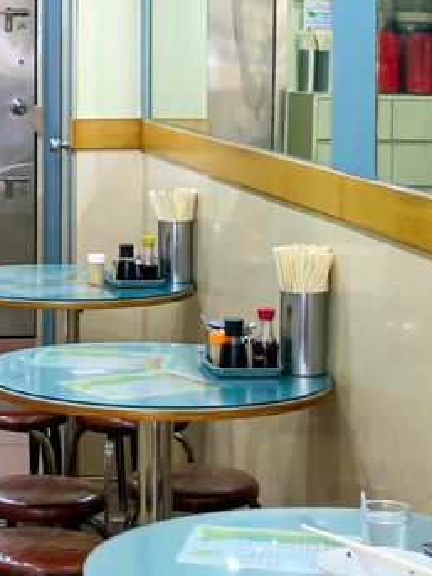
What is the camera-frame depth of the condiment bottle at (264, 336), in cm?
398.8
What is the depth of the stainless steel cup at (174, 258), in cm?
537.9
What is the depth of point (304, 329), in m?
3.961
